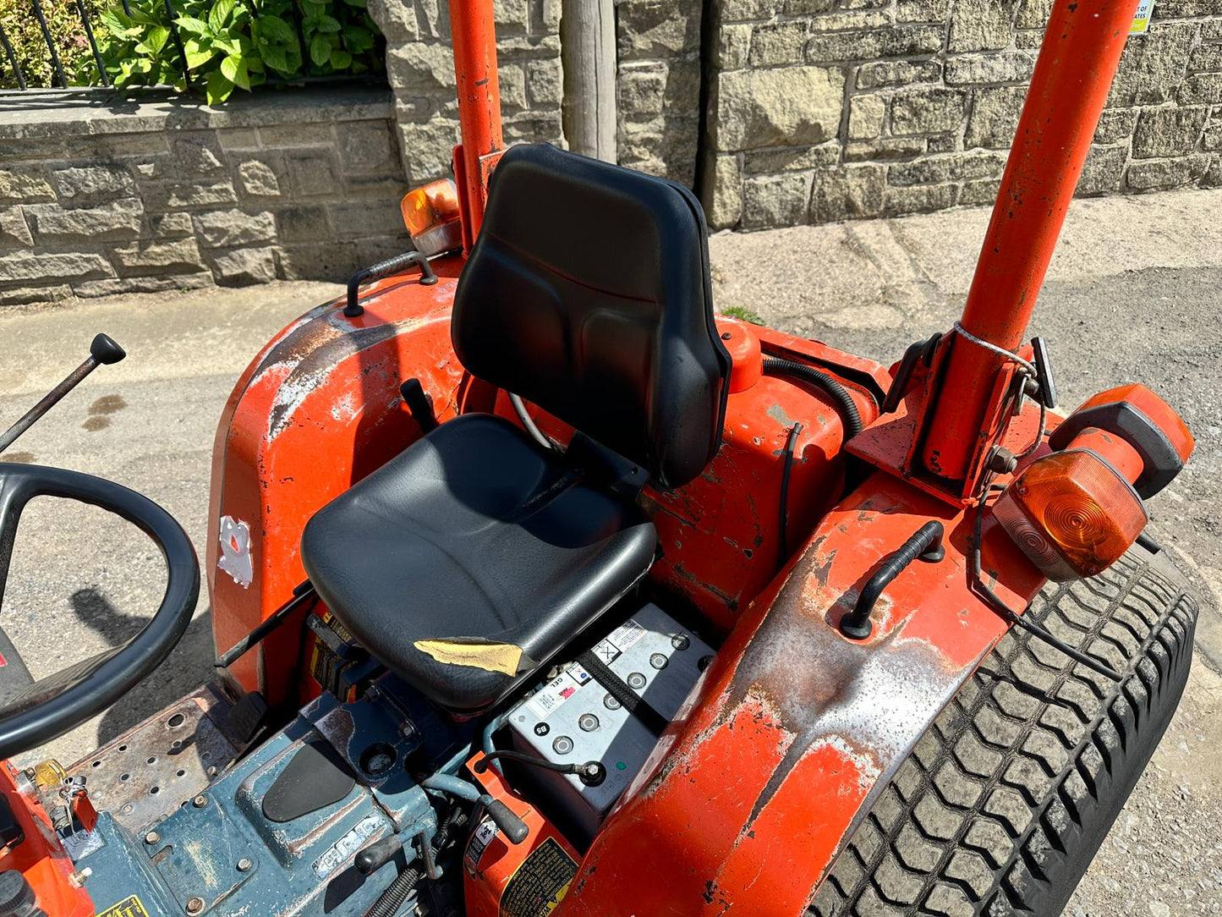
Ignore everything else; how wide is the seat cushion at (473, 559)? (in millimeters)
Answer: That'd be about 454 millimeters.
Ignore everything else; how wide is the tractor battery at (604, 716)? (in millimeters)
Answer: That'd be about 149 millimeters.
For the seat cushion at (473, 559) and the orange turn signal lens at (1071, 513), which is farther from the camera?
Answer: The seat cushion is the farther one.
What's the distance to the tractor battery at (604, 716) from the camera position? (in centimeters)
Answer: 147.7 centimeters.
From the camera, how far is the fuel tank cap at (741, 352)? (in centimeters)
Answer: Maybe 154.7 centimeters.
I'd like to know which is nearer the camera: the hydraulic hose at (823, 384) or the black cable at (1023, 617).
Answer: Closer: the black cable
